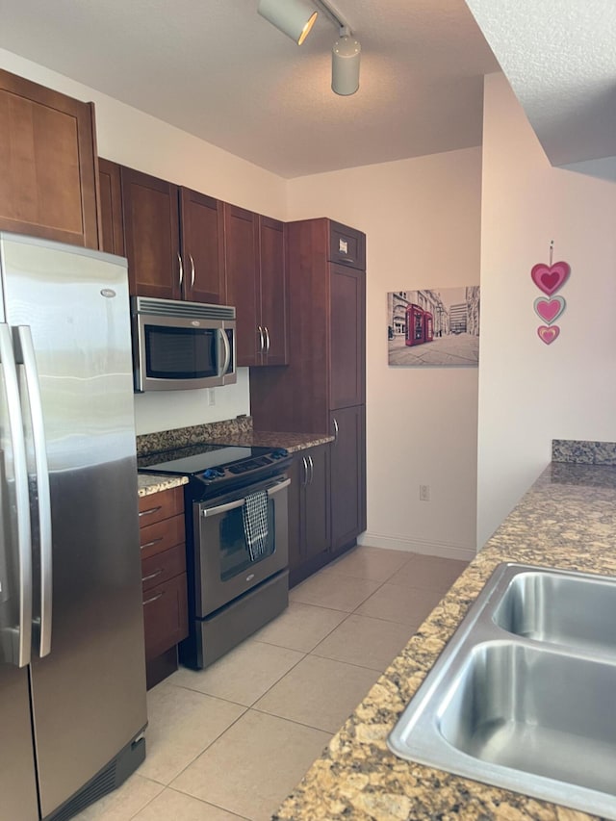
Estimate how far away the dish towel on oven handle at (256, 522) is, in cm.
300.2
